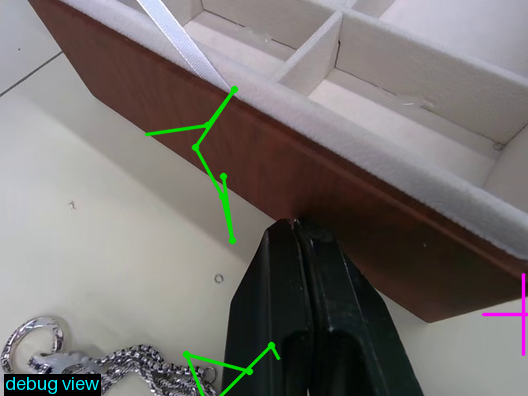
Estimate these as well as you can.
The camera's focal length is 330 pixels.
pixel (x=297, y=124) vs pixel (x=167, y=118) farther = pixel (x=167, y=118)
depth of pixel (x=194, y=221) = 0.117 metres
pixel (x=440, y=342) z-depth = 0.100 metres
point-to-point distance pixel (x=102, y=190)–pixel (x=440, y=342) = 0.129 metres
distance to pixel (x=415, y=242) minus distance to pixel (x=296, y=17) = -0.064 metres
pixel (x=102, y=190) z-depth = 0.124 metres
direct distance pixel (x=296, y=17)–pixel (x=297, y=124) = 0.088 metres
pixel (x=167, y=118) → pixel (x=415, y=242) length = 0.085 metres
